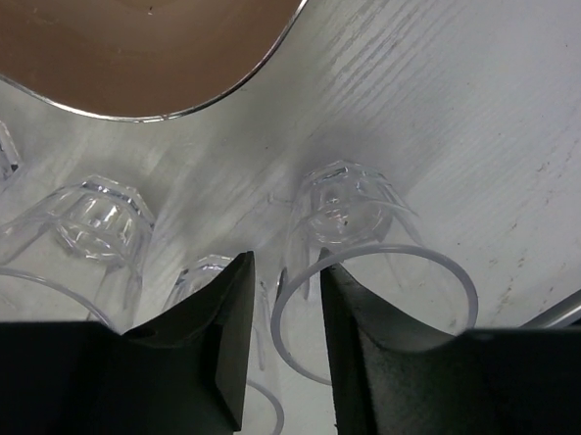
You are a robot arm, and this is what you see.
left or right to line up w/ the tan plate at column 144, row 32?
left
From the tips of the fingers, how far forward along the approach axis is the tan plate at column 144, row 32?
5.0 centimetres
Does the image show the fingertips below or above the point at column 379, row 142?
below
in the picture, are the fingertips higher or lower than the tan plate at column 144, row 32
lower
